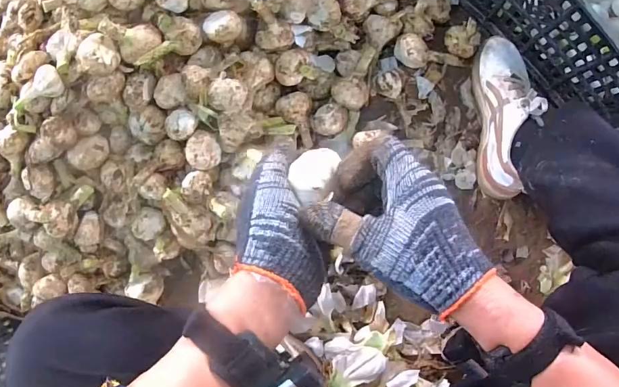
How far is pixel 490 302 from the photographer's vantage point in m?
0.23

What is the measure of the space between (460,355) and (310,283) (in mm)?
133

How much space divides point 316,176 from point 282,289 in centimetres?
8.4

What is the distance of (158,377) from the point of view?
237 mm

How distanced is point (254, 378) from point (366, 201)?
0.483ft

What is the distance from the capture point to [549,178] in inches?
16.36

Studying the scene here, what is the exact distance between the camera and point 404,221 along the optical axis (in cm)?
25.2

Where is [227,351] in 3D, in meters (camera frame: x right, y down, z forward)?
(-0.050, 0.098, 0.241)

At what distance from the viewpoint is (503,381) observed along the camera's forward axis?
23.5 centimetres

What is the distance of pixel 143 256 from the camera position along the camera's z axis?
0.61 metres

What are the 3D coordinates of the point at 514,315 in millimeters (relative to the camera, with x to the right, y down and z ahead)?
(131, 69, 230)

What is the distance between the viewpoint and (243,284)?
10.07 inches

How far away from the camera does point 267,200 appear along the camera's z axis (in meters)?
0.27

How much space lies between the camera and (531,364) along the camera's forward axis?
0.22 m

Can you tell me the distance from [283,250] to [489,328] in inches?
5.52

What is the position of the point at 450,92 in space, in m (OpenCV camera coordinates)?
(0.223, -0.164, 0.618)
